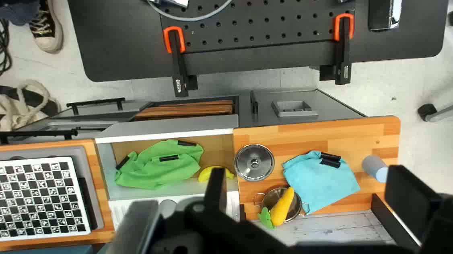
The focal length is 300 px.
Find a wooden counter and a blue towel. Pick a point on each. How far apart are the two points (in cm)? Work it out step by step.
Wooden counter: at (354, 135), depth ≈ 72.0 cm
Blue towel: at (322, 180), depth ≈ 73.0 cm
Gap across the image ≈ 13.7 cm
Depth gap = 73.0 − 72.0 = 1.0 cm
Distance = √(gap across the image² + depth gap²) = √(13.7² + 1.0²) = 13.7 cm
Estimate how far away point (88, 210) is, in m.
0.723
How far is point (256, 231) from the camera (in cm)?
9.3
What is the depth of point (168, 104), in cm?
117.2
